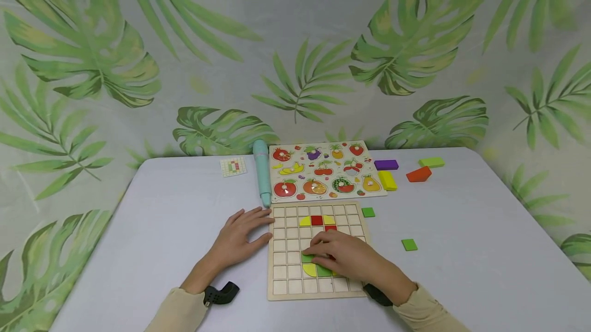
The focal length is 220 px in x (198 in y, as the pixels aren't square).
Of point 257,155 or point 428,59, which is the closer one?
point 428,59

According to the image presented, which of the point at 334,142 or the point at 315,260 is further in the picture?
the point at 334,142

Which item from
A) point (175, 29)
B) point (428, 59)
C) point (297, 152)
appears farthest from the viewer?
point (297, 152)

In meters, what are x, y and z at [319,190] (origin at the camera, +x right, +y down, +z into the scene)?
(0.072, 0.065, 0.578)

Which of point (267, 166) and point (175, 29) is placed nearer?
point (175, 29)

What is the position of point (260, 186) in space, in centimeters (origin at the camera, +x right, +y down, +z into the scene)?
(-7.8, 5.4, 56.5)

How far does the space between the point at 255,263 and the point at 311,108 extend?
1.390ft

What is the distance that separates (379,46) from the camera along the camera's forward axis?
44.7cm

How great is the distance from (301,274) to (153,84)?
543mm

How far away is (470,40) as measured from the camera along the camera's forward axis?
433 mm

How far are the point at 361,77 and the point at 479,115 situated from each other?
0.396 metres

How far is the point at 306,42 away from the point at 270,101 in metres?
0.167

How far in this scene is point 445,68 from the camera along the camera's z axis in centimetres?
48.0

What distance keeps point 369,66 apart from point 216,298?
0.587 meters

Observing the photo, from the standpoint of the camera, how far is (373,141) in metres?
0.692

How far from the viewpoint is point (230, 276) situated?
43.1 centimetres

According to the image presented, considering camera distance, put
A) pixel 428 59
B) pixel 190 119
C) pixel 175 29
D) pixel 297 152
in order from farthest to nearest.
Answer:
1. pixel 297 152
2. pixel 190 119
3. pixel 428 59
4. pixel 175 29

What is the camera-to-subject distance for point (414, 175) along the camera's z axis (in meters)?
0.592

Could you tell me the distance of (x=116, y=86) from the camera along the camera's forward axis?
0.473 m

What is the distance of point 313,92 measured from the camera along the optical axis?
0.532 m

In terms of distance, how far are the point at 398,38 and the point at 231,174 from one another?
0.522 meters

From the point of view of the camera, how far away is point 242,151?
2.187ft

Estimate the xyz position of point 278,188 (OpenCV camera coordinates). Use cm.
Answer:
(-3.4, 6.2, 58.3)
